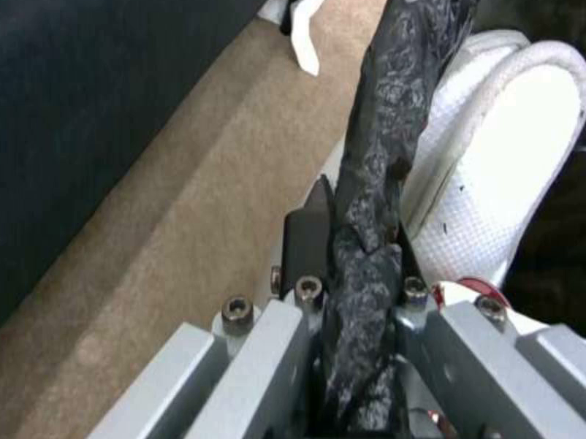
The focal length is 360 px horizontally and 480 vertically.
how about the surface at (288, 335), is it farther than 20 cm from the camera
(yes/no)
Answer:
no
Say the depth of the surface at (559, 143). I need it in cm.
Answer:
17 cm
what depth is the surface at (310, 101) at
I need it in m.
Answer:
0.65 m
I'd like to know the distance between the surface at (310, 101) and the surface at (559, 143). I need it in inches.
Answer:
20 in
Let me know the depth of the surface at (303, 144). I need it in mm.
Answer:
605 mm
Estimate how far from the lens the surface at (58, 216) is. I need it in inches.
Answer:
9 in
